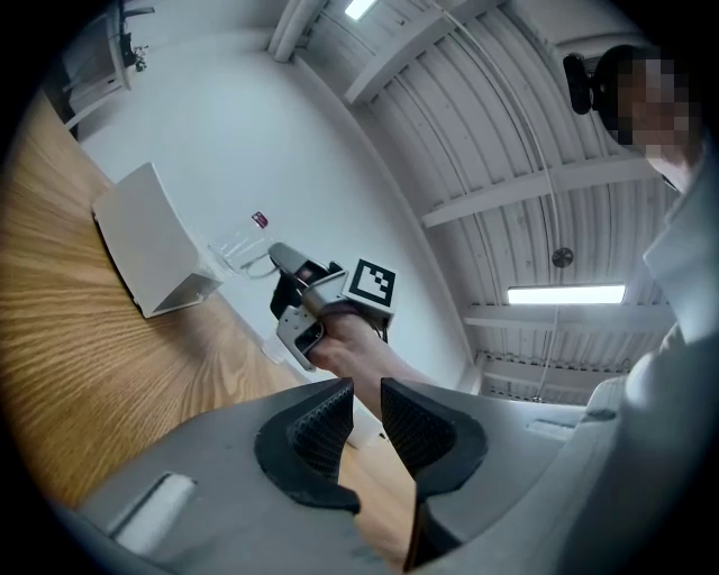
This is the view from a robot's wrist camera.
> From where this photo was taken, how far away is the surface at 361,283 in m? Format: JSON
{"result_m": 0.20}
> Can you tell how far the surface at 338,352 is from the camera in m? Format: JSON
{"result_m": 0.18}
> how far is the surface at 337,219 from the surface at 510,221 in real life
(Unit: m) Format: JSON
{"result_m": 1.86}
